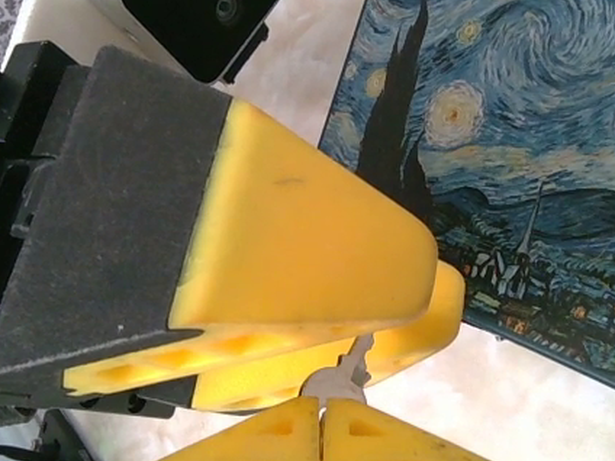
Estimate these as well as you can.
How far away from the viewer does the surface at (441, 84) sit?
~19.5 cm.
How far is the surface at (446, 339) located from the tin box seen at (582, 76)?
~9.3 cm.
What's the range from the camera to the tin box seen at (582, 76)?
~15.9 cm.
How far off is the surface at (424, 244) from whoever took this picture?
~9.0 cm.
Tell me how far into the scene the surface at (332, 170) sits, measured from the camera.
~8.6 cm.
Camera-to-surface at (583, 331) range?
~14.8 cm.
